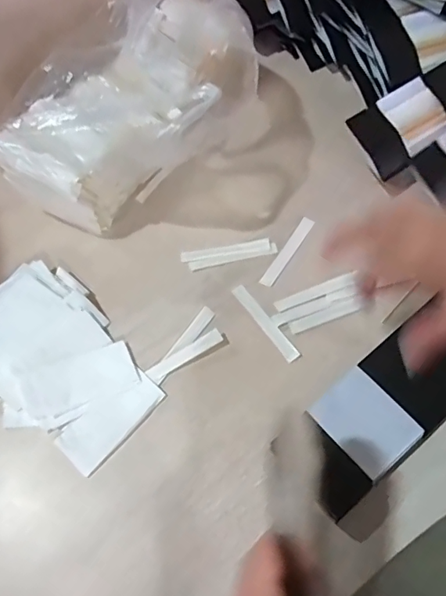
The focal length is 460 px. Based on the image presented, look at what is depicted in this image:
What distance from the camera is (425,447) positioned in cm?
38.1

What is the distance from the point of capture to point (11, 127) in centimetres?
43.3

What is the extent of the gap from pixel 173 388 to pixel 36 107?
0.299 meters

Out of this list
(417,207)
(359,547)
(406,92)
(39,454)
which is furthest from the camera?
(406,92)

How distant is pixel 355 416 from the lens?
38.7 cm

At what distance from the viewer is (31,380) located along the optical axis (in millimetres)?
405

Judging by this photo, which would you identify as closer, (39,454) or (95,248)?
(39,454)

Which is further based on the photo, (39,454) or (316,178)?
(316,178)

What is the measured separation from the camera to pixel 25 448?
39.7 centimetres

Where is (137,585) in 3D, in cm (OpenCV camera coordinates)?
(-6.7, 22.6, 34.7)

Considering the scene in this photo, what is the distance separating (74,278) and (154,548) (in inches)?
10.38

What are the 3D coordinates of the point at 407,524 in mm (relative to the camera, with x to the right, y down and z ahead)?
(148, 182, 365)

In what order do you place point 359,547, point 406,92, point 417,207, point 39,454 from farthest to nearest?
point 406,92 → point 417,207 → point 39,454 → point 359,547

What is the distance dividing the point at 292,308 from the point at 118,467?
217mm

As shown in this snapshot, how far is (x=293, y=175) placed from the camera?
51.4 cm

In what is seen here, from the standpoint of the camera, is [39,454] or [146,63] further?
[146,63]

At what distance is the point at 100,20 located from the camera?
1.664 ft

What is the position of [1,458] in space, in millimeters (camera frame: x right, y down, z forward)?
(-196, 142, 394)

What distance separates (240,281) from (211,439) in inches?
6.26

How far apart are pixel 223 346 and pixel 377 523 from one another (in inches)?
7.69

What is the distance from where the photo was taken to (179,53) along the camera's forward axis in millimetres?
504

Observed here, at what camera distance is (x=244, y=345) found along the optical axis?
434 mm

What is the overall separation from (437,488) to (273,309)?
0.206m
